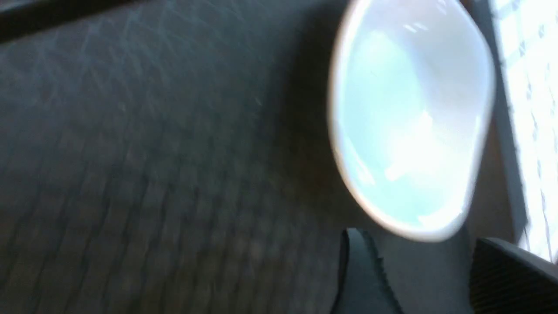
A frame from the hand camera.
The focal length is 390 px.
sensor-to-spot at pixel x=341, y=291 distance (m): 0.086
camera depth of the spot at pixel x=452, y=65 (m): 0.239
direct distance the spot at pixel x=349, y=220–the spot at pixel x=341, y=291 (m): 0.122
further back: the spot at pixel x=349, y=220 or the spot at pixel x=19, y=119: spot at pixel x=349, y=220
extra camera distance the spot at pixel x=255, y=70 compared to the spot at pixel x=28, y=264 (m): 0.046
the spot at pixel x=57, y=70 z distance from camera (m): 0.120
